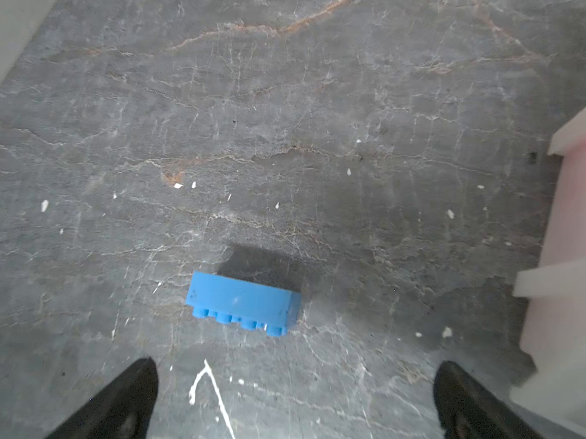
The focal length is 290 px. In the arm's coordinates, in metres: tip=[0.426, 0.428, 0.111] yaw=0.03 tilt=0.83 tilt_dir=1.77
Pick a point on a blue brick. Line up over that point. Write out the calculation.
Blue brick: at (224, 299)
Where the gripper would land: (321, 346)
Offset right in the picture ≈ -0.052 m
Offset up in the picture ≈ 0.027 m
Picture right, in the arm's axes = (cos(yaw), sin(yaw)) = (cos(0.03), sin(0.03)) = (1.000, 0.030)
Picture up, in the arm's axes = (-sin(yaw), cos(yaw)) = (-0.030, 1.000)
Move = offset right × picture right + offset up × picture up = -0.052 × (1.000, 0.030) + 0.027 × (-0.030, 1.000) = (-0.053, 0.025) m
Goal = tip + move = (0.426, 0.428) + (-0.053, 0.025) = (0.373, 0.453) m
Length of the move = √((-0.053)² + 0.025²) = 0.059 m
Lined up before the move (within 0.02 m)? 0.059 ≥ 0.02, so no
